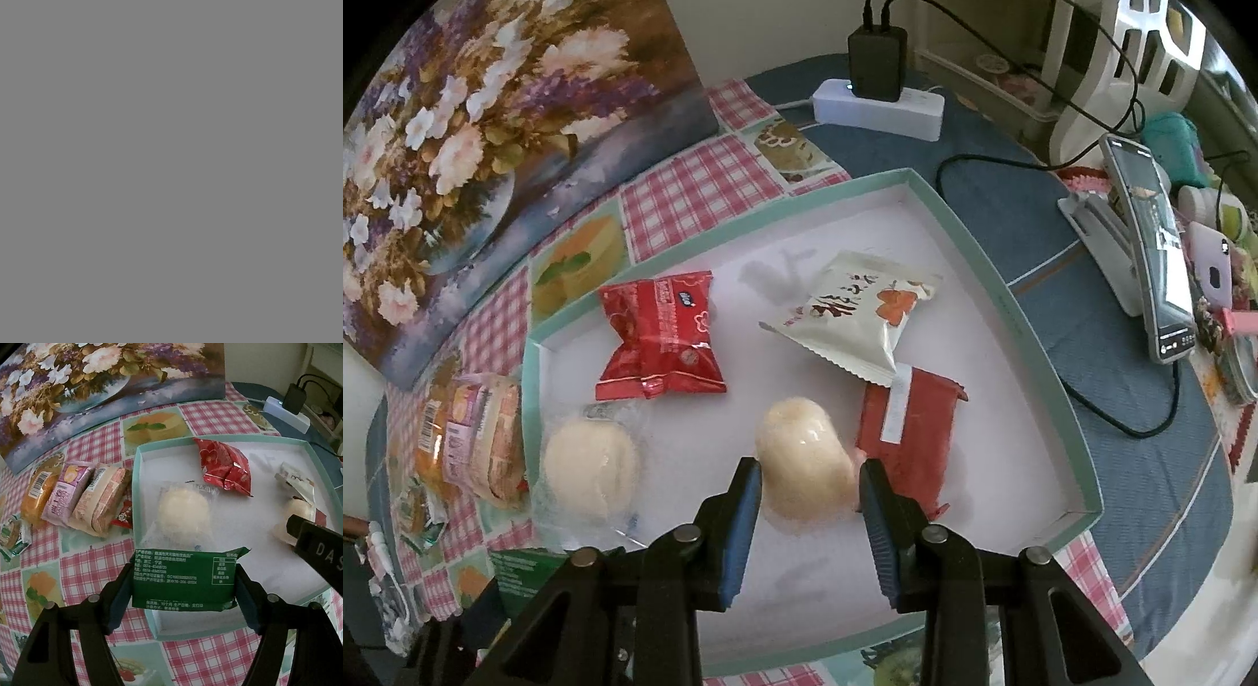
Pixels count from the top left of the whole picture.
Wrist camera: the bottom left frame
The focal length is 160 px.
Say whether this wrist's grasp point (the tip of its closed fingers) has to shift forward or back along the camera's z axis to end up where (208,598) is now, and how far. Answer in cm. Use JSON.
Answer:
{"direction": "back", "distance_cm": 3.7}

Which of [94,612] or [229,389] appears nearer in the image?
[94,612]

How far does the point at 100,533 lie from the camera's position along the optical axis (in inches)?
6.75

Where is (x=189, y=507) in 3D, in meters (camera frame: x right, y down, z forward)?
(0.016, -0.007, 0.150)

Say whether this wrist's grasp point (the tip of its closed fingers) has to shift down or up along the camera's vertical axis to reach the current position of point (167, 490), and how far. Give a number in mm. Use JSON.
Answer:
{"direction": "up", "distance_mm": 66}

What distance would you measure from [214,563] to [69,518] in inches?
7.19

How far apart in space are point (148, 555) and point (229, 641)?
0.14m

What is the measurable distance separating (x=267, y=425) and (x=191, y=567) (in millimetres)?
312

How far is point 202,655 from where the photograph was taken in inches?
4.97

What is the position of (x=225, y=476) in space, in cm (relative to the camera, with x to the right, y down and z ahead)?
(5.8, -4.2, 16.7)

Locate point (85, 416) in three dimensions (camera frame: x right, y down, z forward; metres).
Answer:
(-0.186, -0.209, 0.263)

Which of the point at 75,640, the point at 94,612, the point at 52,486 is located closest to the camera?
the point at 94,612

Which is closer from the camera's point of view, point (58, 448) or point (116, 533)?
point (116, 533)

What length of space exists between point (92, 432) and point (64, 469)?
5.08 inches

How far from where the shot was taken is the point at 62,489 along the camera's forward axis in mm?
187

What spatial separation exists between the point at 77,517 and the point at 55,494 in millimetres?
60

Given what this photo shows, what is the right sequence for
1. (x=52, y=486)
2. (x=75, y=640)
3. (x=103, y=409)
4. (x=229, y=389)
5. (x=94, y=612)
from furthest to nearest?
(x=229, y=389), (x=103, y=409), (x=52, y=486), (x=75, y=640), (x=94, y=612)

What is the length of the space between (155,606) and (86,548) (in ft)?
0.46

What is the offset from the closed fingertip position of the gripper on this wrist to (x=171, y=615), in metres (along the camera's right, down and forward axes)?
(-0.010, 0.065, 0.020)

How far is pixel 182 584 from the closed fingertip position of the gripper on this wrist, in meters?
0.03

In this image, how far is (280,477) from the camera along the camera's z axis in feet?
0.55

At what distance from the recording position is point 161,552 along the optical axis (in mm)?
100

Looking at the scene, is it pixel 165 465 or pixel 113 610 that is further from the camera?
pixel 165 465

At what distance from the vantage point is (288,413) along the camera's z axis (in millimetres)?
230

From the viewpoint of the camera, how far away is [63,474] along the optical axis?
19.4cm

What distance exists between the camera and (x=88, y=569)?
178 mm

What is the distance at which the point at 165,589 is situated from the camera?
0.09m
